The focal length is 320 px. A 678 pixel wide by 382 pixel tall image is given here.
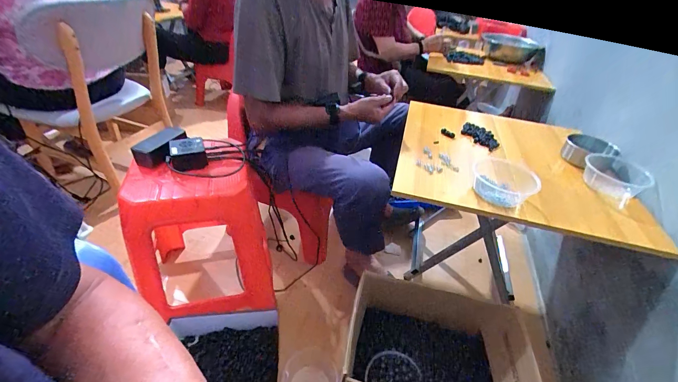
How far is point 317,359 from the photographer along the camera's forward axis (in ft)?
2.963

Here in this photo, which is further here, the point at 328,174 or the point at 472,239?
the point at 472,239

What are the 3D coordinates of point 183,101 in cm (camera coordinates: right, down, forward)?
(-124.7, -71.3, 256.1)

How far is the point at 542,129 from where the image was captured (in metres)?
1.166

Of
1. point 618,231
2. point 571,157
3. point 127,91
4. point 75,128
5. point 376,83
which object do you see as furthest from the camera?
point 127,91

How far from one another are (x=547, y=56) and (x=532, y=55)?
177 mm

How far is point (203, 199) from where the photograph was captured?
2.523 feet

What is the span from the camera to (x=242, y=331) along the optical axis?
3.156ft

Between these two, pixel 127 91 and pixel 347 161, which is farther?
pixel 127 91

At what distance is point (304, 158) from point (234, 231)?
0.933ft

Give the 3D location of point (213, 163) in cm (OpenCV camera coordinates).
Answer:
(-33.0, -7.2, 83.9)

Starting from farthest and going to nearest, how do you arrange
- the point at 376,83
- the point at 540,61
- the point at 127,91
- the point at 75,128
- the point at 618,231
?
the point at 540,61 → the point at 127,91 → the point at 75,128 → the point at 376,83 → the point at 618,231

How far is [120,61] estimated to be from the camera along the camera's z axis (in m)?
1.279

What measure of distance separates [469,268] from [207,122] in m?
2.102

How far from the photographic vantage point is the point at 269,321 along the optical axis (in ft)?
3.163

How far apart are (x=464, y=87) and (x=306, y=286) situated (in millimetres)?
1629

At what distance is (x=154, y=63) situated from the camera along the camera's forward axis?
1526mm

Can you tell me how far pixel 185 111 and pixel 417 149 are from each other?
84.95 inches

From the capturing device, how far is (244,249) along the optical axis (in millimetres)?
856

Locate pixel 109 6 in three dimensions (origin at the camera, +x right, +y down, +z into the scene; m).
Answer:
(-0.829, -0.666, 1.154)

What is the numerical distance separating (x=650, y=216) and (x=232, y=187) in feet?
3.199

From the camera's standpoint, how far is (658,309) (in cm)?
68.7
